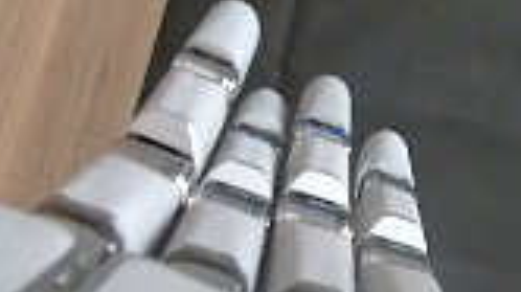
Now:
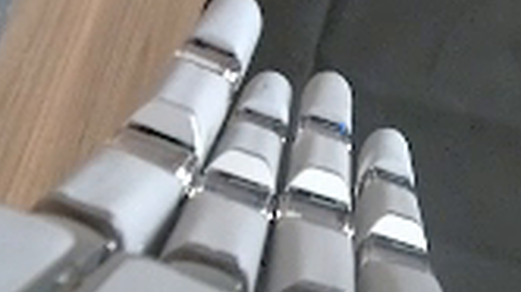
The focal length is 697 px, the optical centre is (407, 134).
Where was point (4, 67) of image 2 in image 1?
out of view
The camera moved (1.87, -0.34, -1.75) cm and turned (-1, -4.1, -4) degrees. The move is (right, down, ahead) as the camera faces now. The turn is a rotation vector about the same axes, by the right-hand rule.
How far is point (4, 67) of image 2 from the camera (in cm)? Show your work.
Same point in image 1: out of view, so can't triangulate
Depth by eye ≈ 28.5 cm
